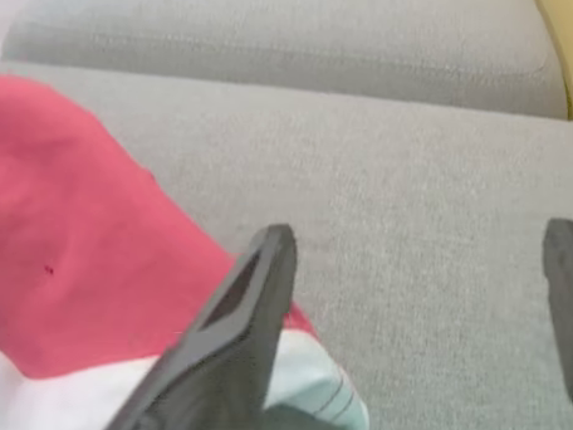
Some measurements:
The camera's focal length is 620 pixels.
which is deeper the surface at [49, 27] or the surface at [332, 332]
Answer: surface at [49, 27]
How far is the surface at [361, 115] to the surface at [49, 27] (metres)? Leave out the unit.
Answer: 0.385
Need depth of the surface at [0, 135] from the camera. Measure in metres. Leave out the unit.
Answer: 0.217
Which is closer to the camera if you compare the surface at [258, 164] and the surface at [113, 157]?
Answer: surface at [113, 157]
